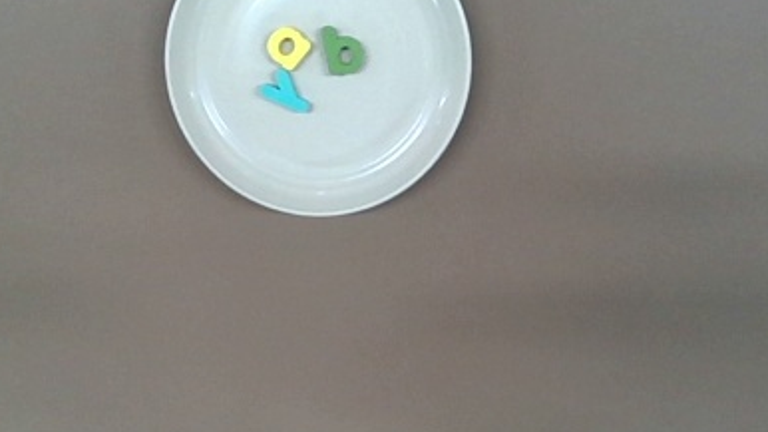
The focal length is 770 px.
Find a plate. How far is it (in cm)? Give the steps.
Location: (325, 134)
Opposite edges: (166, 60), (470, 60)
Apparent span = 470 - 166 = 304 px
Actual span ~ 19.8 cm
Distance from the camera = focal length * actual span / apparent span = 770 * 19.8 / 304 = 50.2 cm
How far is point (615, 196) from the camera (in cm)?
54.0
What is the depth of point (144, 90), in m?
0.532
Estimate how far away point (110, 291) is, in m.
0.580
